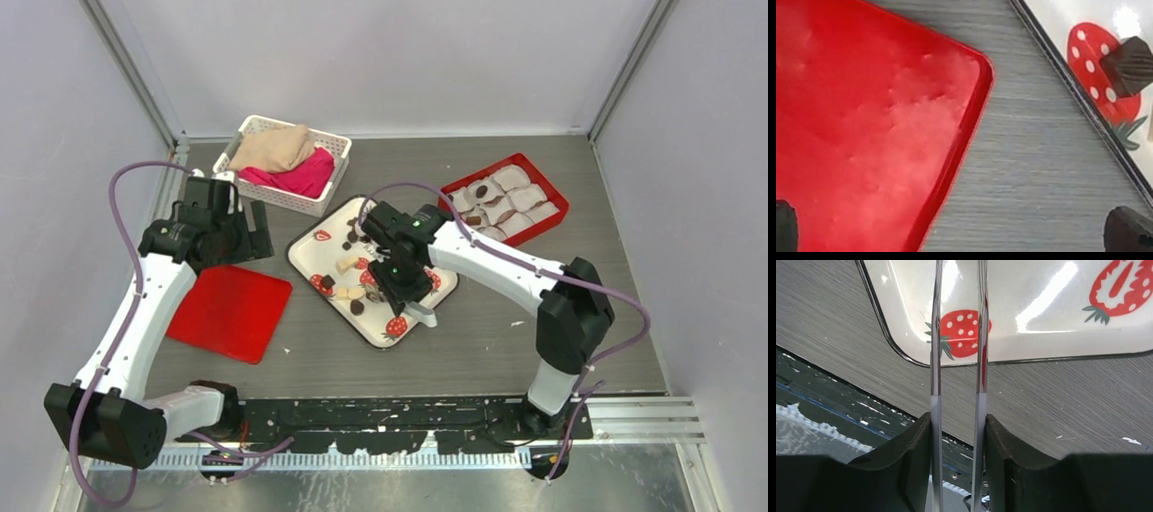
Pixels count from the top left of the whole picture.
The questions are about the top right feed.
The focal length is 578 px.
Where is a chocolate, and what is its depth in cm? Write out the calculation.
Location: (1131, 66)
Endpoints: (1118, 46), (1143, 89)
Span in pixels = sqrt((1143 - 1118)^2 + (89 - 46)^2) = 50 px
True span: about 2.8 cm
Distance = focal length * true span / span in pixels = 578 * 2.8 / 50 = 32.4 cm
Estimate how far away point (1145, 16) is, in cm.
32.8
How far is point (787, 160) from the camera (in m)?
0.321
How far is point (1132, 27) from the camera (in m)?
0.329
